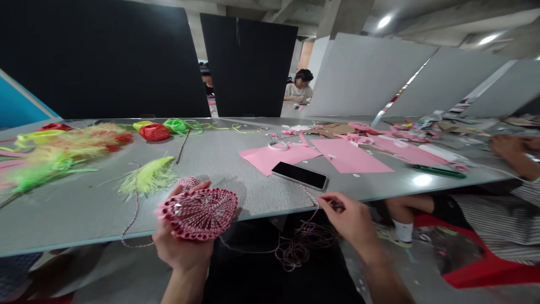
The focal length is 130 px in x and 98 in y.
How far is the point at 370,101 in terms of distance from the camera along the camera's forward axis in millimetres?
1374

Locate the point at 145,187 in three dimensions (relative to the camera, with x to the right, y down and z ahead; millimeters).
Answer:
(-317, 128, 356)

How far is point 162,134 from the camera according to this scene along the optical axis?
2.009ft

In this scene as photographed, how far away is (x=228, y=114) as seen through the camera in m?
0.977

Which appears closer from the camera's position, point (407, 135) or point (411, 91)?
point (407, 135)

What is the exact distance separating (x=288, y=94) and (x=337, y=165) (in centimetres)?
189.4

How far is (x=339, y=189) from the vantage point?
394mm

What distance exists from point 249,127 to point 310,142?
1.261 ft

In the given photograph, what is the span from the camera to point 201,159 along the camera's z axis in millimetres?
497

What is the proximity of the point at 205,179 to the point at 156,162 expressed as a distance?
0.188 metres

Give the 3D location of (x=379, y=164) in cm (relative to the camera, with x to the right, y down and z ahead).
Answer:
(46.7, 6.9, 53.7)

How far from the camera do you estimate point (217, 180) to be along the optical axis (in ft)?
1.319

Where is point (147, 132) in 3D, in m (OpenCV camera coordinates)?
(-0.505, -0.107, 0.575)

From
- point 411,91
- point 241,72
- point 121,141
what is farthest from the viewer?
point 411,91

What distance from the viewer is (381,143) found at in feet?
2.399

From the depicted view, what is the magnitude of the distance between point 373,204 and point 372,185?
1.127m

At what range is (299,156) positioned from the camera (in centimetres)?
54.4

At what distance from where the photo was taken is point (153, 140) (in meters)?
0.606

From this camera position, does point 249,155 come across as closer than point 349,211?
No

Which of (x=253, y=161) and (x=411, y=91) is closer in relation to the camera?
(x=253, y=161)

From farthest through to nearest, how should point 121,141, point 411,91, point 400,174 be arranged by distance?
point 411,91 > point 121,141 > point 400,174

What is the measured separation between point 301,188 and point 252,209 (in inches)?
6.38

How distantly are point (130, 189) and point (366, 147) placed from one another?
0.942m
